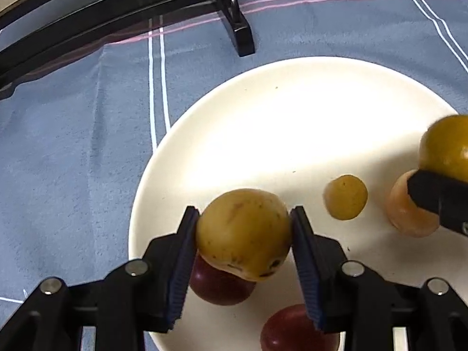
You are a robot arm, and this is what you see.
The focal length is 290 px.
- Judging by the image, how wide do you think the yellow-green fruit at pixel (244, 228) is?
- Just about 0.035 meters.
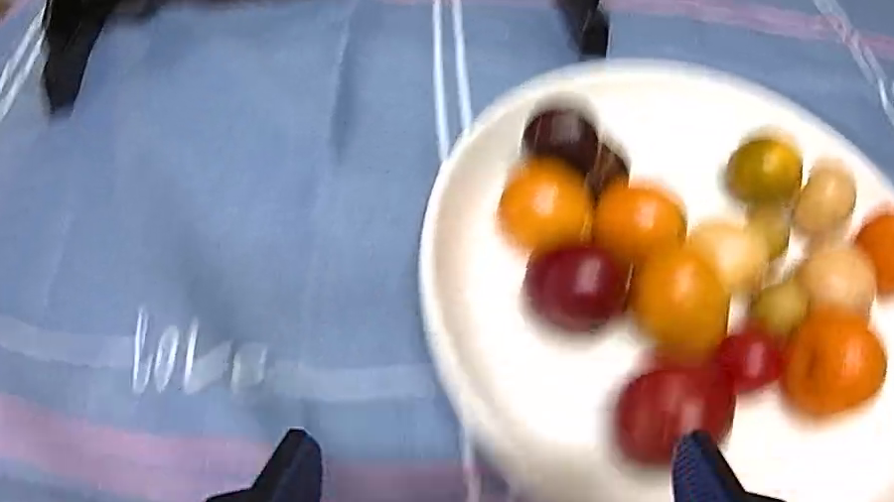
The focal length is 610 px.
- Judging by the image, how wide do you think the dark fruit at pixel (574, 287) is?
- Just about 0.037 meters.
